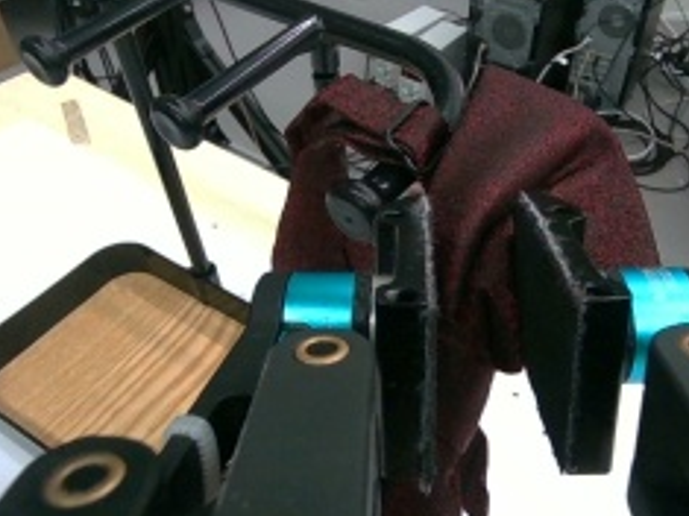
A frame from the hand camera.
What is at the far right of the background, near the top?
Tangled cables and dark electronic equipment
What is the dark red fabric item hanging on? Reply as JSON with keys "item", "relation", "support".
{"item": "dark red fabric item", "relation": "hanging on", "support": "black metal rack"}
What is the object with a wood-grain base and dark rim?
It looks like a tray.
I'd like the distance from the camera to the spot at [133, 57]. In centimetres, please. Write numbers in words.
twenty-three centimetres
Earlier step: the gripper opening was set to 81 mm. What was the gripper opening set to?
81 mm
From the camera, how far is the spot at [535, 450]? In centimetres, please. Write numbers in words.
twenty-eight centimetres
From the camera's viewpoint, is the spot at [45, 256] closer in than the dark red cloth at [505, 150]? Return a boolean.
false
